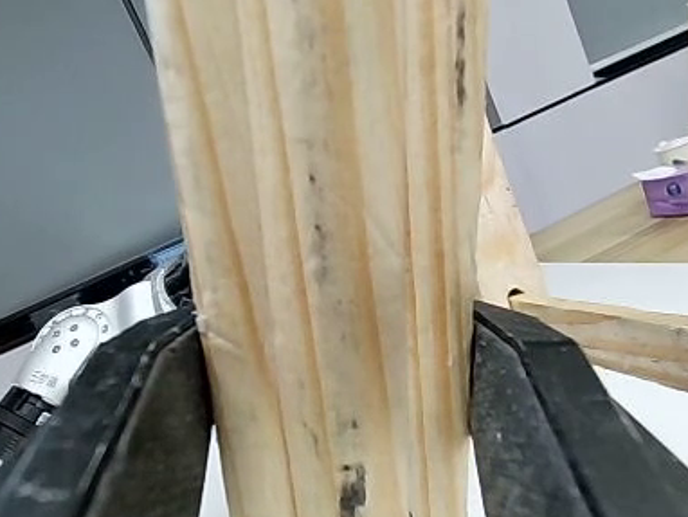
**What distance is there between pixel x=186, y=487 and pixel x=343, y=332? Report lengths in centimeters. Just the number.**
3.0

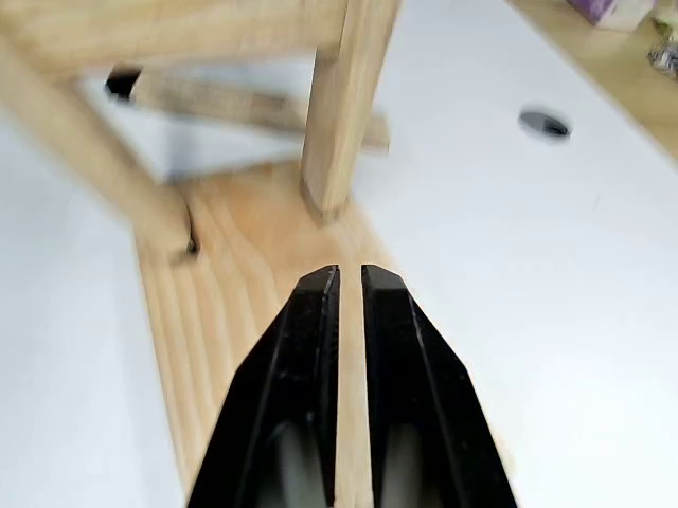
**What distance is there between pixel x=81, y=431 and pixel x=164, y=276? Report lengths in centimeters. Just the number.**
9.0

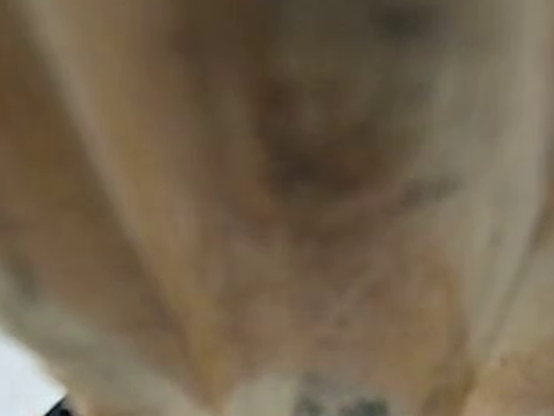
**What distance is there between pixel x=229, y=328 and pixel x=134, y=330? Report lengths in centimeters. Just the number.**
0.9

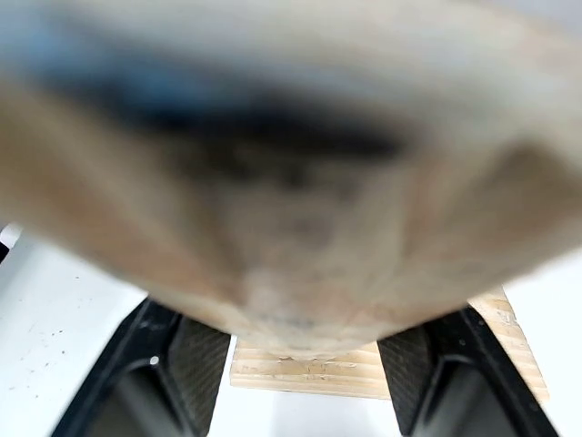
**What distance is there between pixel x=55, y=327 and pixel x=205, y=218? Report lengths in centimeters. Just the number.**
26.5

